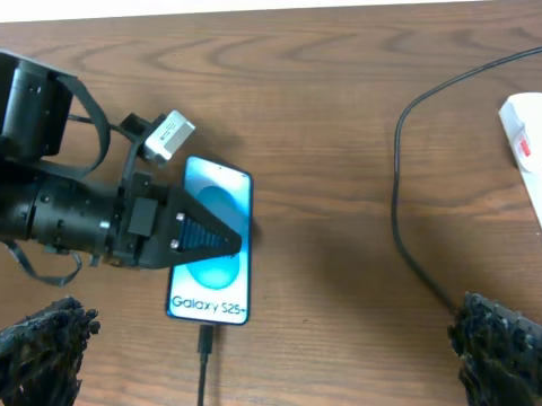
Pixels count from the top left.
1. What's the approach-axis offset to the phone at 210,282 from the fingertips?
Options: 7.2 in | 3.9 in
7.2 in
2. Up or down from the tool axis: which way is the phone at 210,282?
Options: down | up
down
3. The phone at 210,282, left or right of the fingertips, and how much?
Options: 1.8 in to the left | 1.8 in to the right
1.8 in to the left
